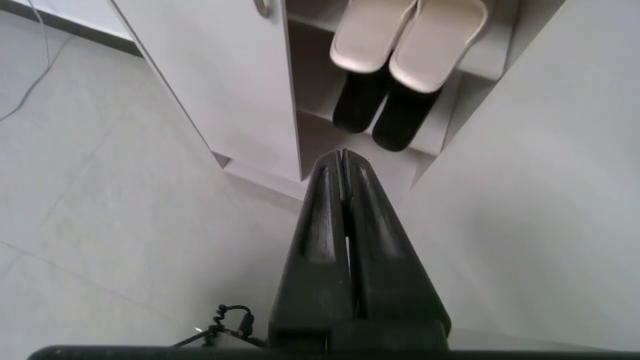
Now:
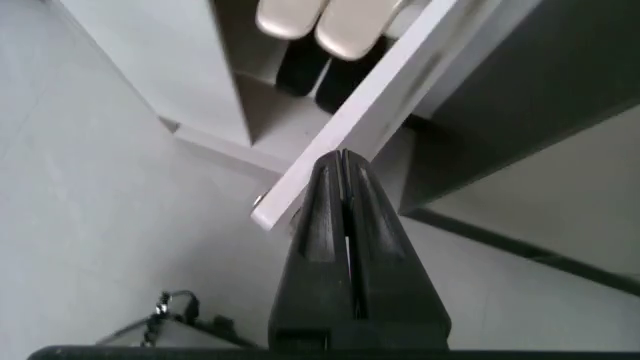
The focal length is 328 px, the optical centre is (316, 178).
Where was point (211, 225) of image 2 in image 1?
[254, 260]
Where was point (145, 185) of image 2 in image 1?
[193, 216]
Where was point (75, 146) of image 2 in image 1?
[133, 176]
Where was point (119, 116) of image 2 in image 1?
[175, 150]
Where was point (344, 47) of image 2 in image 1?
[419, 80]
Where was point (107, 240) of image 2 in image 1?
[152, 269]
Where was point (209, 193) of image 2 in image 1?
[254, 227]
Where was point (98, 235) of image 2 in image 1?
[144, 263]
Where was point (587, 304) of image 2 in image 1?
out of view
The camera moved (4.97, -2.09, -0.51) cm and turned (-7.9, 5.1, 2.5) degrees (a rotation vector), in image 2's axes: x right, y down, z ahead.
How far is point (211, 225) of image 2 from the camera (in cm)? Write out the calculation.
Match in image 1: (254, 260)
Lens distortion: small
With the camera's turn undone = (254, 260) rotated by (7.9, -5.1, -2.5) degrees = (228, 218)
Parallax in x = 228 − 211 = 17 px
Pixels from centre = 228 − 316 = -88 px
Depth = (focal length × move right − pixels from centre × move ahead) ÷ parallax = (328 × 4.97 − (-88) × (-0.51)) ÷ 17 = (1630.16 − 44.88) ÷ 17 = 1585.28 ÷ 17 = 93.3 cm
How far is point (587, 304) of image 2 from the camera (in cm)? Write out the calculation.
Match in image 1: out of view, so can't triangulate
Depth ≈ 98.2 cm
